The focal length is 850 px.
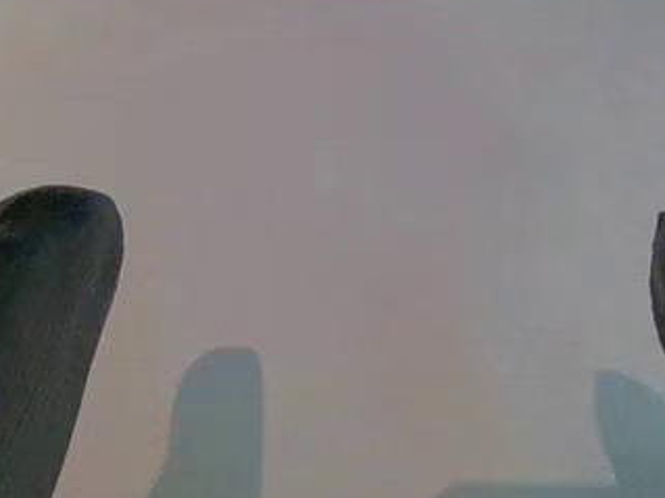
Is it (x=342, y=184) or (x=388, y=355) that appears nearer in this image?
(x=388, y=355)

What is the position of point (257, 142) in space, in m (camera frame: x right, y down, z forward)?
(-0.020, -0.028, 0.227)

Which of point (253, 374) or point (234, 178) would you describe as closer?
point (253, 374)

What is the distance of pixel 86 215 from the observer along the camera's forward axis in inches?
3.60

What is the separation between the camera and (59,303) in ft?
0.27

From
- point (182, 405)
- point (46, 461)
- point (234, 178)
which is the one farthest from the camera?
point (234, 178)

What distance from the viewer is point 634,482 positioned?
0.535ft

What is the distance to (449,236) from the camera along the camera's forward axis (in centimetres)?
20.8

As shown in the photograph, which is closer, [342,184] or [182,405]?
[182,405]

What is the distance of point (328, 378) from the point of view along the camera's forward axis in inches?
6.76

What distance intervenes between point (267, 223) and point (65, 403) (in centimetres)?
12.0

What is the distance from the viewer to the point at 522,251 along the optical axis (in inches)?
8.14

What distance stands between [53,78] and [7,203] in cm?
16.1

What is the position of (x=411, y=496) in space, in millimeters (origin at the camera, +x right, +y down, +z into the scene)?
(14, 43, 155)

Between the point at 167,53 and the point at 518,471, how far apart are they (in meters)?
0.16

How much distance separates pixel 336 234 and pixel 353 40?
9.7 cm

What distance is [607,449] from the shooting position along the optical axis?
168 millimetres

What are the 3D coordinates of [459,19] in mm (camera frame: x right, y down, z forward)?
(45, -81, 295)

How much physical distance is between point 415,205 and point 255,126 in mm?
51

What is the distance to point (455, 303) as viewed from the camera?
19.1 centimetres

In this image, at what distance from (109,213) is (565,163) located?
0.17 metres

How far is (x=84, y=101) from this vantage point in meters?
0.23

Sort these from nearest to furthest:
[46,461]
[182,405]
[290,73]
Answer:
[46,461], [182,405], [290,73]
